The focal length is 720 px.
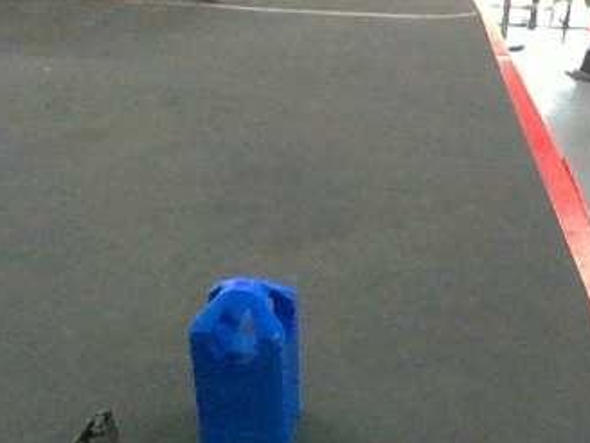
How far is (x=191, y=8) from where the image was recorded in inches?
56.64

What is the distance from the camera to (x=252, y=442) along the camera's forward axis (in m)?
0.360

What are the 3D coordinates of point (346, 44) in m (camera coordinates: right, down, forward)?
(0.086, -0.292, 1.197)

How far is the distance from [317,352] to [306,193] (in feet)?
0.839

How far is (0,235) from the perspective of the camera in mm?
611

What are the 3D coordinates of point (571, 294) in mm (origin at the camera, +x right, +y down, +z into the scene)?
(203, 54, 515)

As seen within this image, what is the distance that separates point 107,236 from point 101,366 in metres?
0.181

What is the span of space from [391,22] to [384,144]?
2.032 ft

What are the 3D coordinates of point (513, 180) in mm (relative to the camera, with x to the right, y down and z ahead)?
(220, -41, 713)

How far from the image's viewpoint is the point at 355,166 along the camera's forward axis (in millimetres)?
749

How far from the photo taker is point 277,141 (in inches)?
32.05

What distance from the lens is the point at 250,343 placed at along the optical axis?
337mm

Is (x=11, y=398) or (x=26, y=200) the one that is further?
(x=26, y=200)

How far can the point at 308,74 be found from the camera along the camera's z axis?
1.037 m

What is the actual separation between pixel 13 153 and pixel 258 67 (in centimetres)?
41.2

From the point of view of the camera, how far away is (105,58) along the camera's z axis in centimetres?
110.4

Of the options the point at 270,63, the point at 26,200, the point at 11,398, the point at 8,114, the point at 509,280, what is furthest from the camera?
the point at 270,63

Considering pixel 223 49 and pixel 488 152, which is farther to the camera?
pixel 223 49

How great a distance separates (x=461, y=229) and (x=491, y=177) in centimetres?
13.3

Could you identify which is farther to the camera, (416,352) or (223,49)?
(223,49)

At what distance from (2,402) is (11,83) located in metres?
0.670

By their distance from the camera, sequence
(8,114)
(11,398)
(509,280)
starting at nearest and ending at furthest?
(11,398) → (509,280) → (8,114)

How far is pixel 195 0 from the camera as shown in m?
1.515
